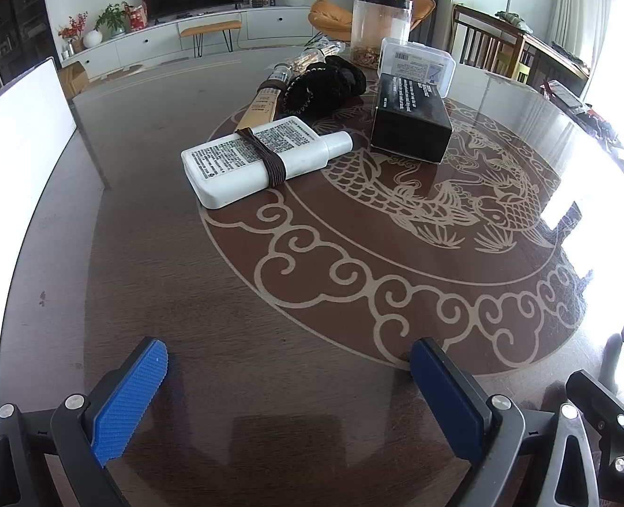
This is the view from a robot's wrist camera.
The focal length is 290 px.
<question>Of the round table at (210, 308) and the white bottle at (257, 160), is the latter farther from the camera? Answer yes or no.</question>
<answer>yes</answer>
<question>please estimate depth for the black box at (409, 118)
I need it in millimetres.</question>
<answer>approximately 174mm</answer>
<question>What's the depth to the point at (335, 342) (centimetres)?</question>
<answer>approximately 11.5cm</answer>
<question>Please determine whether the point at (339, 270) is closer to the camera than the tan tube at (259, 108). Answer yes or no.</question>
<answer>yes</answer>
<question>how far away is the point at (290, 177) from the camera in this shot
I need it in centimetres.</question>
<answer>approximately 17.0cm</answer>
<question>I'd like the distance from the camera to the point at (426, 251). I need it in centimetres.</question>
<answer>approximately 14.8cm</answer>
